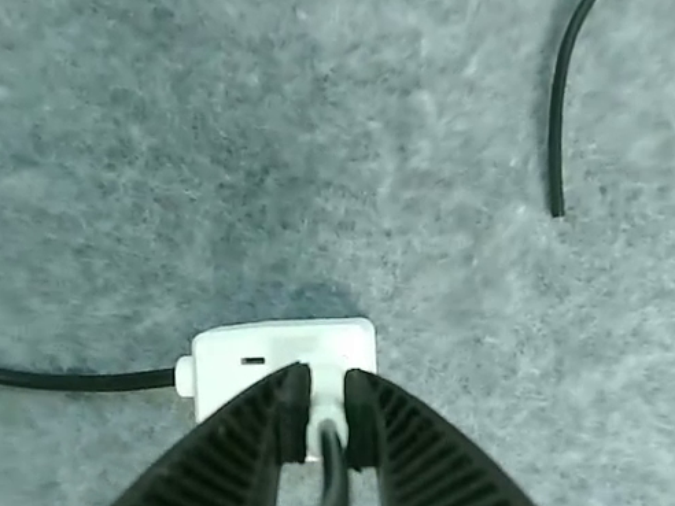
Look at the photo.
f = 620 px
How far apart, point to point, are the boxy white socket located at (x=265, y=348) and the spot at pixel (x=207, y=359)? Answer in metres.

0.016 metres.

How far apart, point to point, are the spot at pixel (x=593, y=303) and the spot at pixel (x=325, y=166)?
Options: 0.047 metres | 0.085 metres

0.085 metres

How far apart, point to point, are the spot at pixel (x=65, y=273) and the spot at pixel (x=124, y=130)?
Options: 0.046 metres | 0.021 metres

0.046 metres

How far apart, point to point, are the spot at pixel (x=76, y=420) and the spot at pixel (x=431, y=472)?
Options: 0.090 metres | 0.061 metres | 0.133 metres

0.133 metres

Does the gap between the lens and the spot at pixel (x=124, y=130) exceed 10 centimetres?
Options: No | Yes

Yes

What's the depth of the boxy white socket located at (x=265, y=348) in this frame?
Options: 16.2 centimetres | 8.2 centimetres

16.2 centimetres

